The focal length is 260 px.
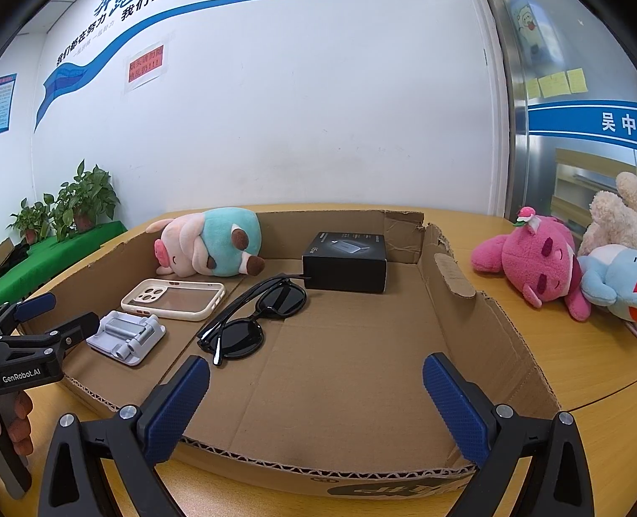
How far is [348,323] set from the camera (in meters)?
0.252

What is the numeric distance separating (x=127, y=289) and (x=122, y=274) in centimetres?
2.4

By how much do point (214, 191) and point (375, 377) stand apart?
91.0cm

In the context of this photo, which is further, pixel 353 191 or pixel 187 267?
pixel 353 191

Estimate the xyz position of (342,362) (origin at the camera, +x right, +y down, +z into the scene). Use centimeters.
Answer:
(2.0, 8.7, 20.3)

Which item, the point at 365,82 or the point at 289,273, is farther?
the point at 365,82

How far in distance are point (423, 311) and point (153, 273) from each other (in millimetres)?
397

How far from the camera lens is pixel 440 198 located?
2.596ft

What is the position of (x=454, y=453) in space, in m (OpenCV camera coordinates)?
(0.087, 0.119, 0.110)

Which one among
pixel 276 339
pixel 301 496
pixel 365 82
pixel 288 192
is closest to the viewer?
pixel 301 496

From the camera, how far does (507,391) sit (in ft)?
0.346

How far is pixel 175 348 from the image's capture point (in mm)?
216

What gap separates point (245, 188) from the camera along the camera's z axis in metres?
0.882

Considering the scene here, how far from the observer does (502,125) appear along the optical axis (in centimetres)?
63.4

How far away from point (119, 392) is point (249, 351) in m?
0.134

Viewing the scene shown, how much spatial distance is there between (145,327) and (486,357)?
0.973 ft

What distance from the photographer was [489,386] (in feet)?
0.415

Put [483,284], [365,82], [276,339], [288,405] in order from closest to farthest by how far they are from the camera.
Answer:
1. [288,405]
2. [276,339]
3. [483,284]
4. [365,82]

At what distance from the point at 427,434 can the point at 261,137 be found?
89.8cm

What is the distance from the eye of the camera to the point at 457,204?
2.583ft

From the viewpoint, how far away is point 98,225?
0.940m

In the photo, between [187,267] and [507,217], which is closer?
[187,267]

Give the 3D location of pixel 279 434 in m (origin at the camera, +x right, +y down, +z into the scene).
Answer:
(-0.025, 0.115, 0.139)
